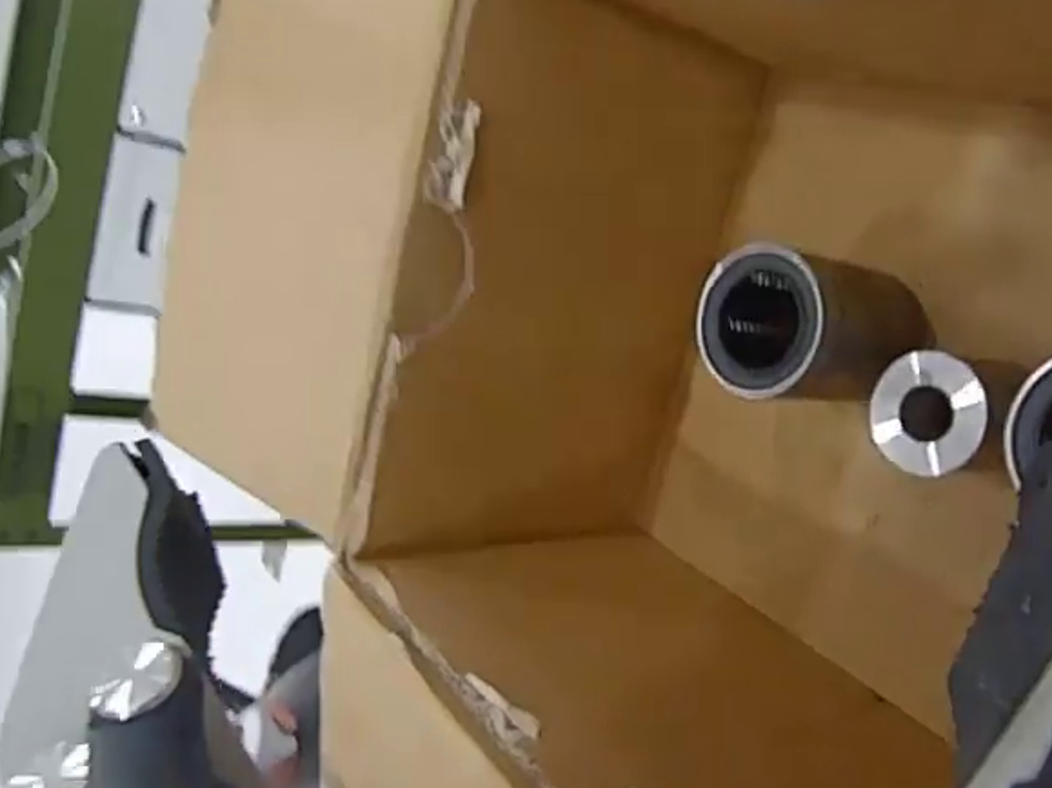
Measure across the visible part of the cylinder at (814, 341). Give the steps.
True size ≈ 4.5 cm
Edge pixels: (814, 256), (814, 396)
Size in the image = 396 - 256 = 140 px
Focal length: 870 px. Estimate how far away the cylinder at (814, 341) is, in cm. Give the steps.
Depth = focal length · true size / size in the image = 870 · 4.5 / 140 = 28.0 cm
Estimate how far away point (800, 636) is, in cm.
35.3
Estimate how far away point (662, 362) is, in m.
0.392
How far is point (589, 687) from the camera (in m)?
0.284
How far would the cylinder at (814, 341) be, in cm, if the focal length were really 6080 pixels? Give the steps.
Depth = focal length · true size / size in the image = 6080 · 4.5 / 140 = 195.4 cm
